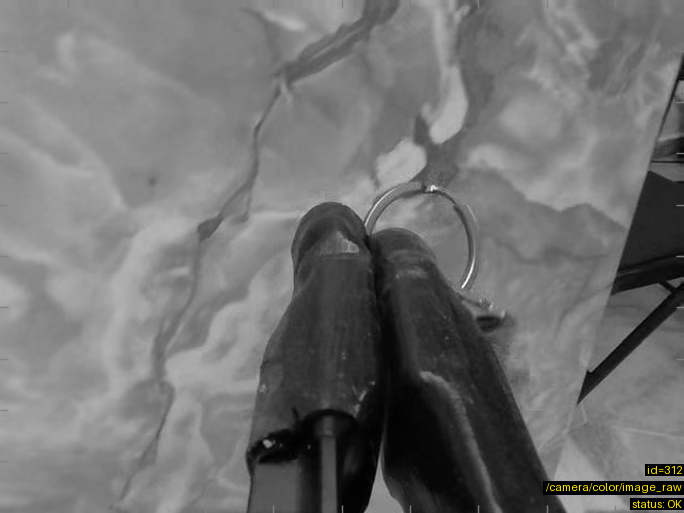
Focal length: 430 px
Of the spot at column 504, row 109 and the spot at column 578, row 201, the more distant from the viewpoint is the spot at column 578, row 201.
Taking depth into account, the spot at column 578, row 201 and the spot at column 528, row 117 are 8.0 cm apart.
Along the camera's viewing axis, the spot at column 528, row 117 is 23.8 cm out.
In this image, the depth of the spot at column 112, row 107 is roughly 18.0 cm.
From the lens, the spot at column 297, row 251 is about 9.0 cm away.
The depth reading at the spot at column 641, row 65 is 24.3 cm.
